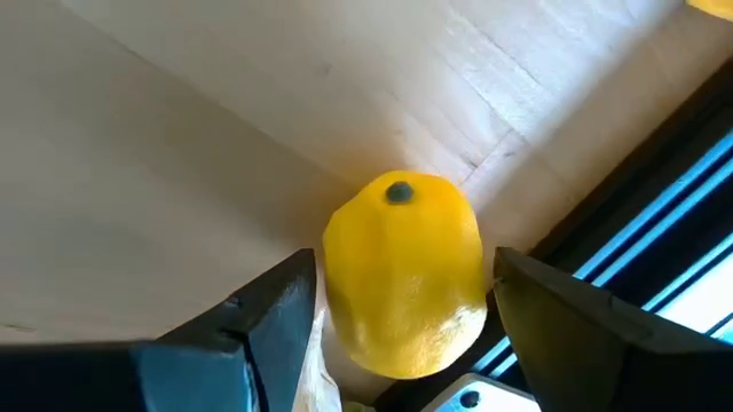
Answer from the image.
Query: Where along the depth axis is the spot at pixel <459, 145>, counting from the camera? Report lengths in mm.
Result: Roughly 125 mm.
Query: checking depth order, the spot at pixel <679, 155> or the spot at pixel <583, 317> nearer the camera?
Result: The spot at pixel <583, 317>.
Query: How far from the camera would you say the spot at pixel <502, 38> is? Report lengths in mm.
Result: Roughly 110 mm.
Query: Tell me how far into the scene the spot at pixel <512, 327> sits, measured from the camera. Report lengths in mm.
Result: Roughly 92 mm.
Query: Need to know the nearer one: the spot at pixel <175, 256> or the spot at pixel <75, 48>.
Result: The spot at pixel <75, 48>.
